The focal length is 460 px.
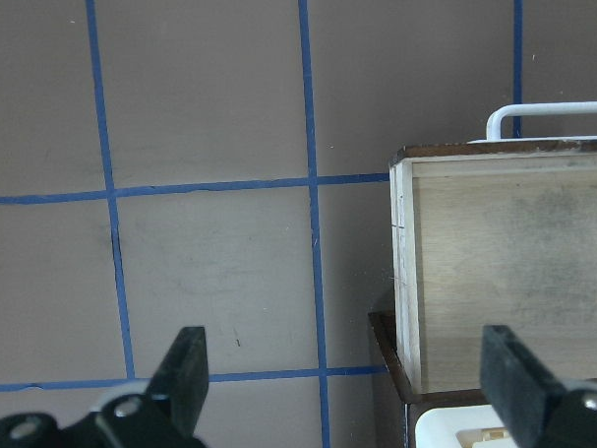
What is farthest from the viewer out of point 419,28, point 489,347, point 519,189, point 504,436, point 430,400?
point 419,28

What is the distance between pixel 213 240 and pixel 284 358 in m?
0.170

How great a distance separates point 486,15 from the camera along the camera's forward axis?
20.08 inches

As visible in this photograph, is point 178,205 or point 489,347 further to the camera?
point 178,205

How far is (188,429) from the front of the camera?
119 mm

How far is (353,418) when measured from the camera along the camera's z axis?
1.894 feet

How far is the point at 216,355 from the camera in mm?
572

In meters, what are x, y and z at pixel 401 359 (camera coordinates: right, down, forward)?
(0.097, 0.128, 0.433)

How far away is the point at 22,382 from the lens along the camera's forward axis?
58.3 centimetres

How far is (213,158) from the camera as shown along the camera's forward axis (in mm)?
540

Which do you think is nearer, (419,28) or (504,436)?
(504,436)

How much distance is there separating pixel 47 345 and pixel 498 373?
0.588 meters

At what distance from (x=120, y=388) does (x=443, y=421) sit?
0.415m

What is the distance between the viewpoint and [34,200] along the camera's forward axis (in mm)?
552

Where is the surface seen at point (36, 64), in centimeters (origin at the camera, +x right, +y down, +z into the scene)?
(-30.0, -18.3, 53.2)

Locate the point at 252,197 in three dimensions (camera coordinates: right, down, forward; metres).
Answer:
(-0.054, -0.031, 0.545)

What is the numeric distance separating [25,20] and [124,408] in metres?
0.575

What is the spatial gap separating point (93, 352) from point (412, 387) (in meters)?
0.392

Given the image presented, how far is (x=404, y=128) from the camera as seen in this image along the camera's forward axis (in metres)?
0.530

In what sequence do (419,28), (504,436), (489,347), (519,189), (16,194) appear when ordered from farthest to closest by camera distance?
(16,194)
(419,28)
(519,189)
(504,436)
(489,347)

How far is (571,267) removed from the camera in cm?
42.3

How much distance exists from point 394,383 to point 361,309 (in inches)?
6.61
